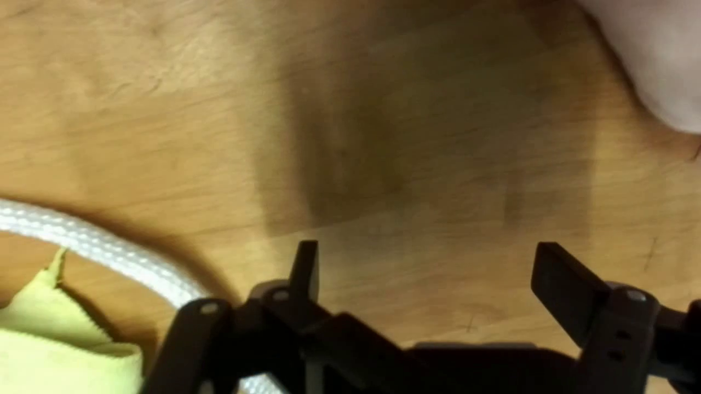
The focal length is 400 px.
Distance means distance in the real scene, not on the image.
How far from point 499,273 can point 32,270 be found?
0.766 ft

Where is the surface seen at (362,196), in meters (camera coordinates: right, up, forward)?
(0.005, 0.002, 0.192)

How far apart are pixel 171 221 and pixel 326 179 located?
0.077m

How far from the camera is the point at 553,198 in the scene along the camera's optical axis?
0.645 ft

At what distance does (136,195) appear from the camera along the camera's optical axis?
0.618 ft

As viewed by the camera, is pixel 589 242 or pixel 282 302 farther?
pixel 589 242

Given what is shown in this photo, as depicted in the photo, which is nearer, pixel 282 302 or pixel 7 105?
pixel 282 302

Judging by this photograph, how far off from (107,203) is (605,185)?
0.784 ft

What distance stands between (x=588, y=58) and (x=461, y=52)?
0.057m

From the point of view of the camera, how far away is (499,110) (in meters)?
0.182

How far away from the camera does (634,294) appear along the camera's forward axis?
0.115 m

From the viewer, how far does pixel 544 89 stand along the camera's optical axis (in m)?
0.180

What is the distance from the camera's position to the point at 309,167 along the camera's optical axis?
187 mm

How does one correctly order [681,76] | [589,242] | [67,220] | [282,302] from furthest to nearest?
[589,242], [67,220], [681,76], [282,302]

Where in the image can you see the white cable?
[110,252]

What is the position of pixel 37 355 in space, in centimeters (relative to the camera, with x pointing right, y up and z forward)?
(-14.2, -7.1, 18.2)

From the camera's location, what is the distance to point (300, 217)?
7.66 inches

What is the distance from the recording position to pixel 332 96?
0.178 m
